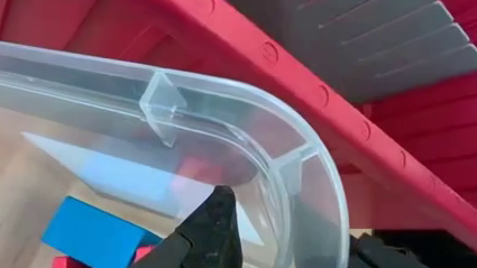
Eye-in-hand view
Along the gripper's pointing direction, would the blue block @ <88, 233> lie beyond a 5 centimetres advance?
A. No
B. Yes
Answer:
B. Yes
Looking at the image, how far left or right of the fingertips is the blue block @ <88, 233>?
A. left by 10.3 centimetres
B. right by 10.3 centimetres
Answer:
A. left by 10.3 centimetres
